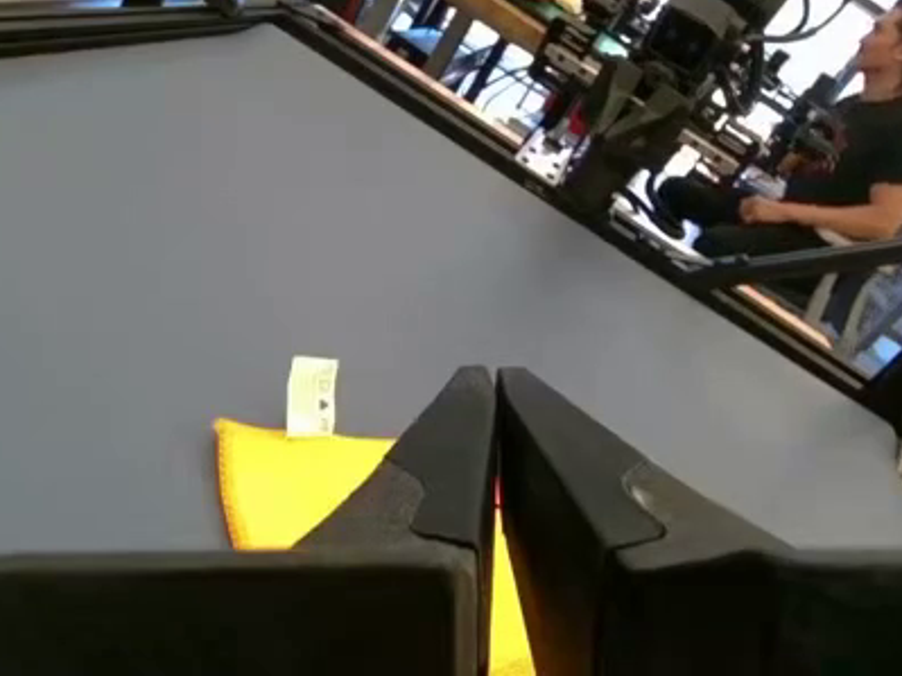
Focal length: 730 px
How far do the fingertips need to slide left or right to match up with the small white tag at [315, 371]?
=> left: 5.6 cm
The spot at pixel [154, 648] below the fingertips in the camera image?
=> yes
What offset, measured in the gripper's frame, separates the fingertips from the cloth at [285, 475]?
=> left: 6.2 cm, down: 10.6 cm, forward: 13.0 cm
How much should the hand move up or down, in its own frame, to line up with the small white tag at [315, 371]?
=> down: 8.8 cm
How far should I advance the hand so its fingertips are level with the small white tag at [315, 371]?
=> 17.8 cm
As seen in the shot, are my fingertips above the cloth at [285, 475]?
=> yes
